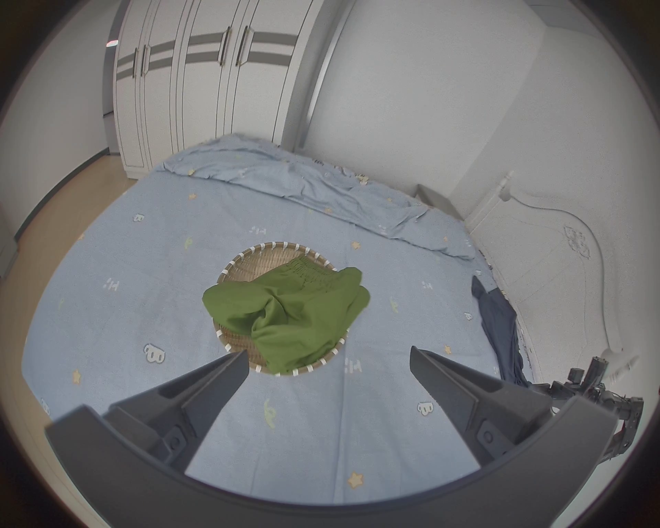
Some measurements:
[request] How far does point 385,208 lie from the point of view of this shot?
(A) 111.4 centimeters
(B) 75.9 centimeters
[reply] B
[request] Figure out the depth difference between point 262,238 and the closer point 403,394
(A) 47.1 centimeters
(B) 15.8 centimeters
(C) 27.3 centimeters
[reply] B
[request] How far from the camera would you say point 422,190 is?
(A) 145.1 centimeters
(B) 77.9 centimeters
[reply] A
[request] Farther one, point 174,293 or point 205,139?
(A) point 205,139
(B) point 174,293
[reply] A
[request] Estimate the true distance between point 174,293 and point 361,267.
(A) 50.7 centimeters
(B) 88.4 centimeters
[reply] A
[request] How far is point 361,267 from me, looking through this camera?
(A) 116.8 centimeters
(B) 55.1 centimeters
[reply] B
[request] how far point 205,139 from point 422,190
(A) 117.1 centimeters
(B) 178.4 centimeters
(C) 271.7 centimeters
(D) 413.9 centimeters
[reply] B
